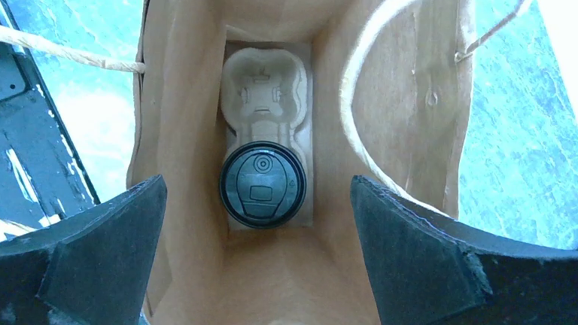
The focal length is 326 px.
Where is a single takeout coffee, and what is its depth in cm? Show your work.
Location: (262, 183)
Edges: (262, 141), (262, 228)
Apparent span = 228 - 141 = 87 px
True span: about 8.7 cm
Distance = focal length * true span / apparent span = 326 * 8.7 / 87 = 32.6 cm
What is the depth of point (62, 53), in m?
0.41
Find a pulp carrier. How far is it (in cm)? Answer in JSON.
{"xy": [262, 96], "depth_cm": 43.8}
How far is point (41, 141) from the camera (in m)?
0.41
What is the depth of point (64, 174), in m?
0.41
